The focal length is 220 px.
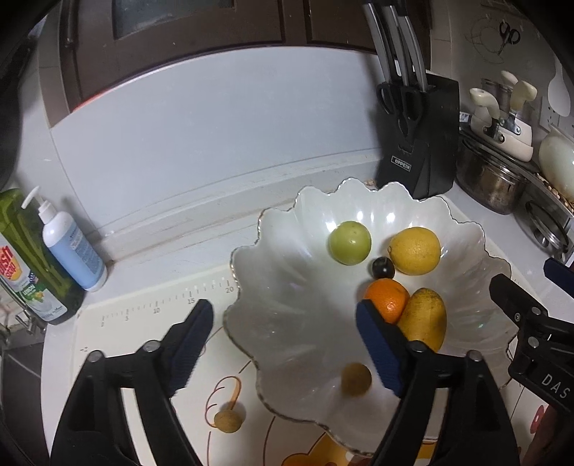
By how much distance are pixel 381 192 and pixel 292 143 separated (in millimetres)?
154

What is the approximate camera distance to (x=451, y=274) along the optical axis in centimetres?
20.8

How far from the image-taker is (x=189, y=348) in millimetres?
78

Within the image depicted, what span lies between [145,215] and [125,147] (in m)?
0.112

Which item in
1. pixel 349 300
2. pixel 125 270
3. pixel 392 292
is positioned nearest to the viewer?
pixel 392 292

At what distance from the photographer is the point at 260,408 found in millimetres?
152

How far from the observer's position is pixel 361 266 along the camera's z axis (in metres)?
0.247

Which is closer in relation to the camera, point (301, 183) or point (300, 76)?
point (300, 76)

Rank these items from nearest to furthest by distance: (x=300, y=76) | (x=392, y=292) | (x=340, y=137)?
(x=392, y=292), (x=300, y=76), (x=340, y=137)

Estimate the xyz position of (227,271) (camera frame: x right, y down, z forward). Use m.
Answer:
(-0.071, 0.035, 0.268)

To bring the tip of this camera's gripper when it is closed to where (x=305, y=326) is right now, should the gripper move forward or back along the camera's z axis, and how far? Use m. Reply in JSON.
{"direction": "forward", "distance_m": 0.069}

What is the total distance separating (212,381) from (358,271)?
0.197m

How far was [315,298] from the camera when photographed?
0.736 ft

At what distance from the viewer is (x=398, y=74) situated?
0.693ft

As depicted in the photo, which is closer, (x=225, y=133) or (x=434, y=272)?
(x=434, y=272)

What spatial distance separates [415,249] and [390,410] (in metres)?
0.156

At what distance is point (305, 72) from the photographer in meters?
0.244

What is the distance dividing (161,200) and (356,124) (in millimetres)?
341

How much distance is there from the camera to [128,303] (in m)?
0.236

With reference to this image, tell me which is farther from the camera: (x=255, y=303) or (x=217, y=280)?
(x=217, y=280)

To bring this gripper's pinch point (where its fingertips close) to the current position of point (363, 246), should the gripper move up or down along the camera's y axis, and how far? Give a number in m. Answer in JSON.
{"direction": "up", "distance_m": 0.032}

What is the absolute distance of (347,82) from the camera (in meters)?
0.271

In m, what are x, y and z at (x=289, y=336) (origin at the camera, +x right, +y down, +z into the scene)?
(0.004, 0.083, 0.185)

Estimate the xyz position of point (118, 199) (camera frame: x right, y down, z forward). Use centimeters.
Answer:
(-24.7, -6.6, 25.7)

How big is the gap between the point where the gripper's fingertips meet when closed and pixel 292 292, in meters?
0.095

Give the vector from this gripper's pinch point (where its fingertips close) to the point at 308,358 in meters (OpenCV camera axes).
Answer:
(0.021, 0.065, 0.042)

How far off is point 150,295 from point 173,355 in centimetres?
22.6
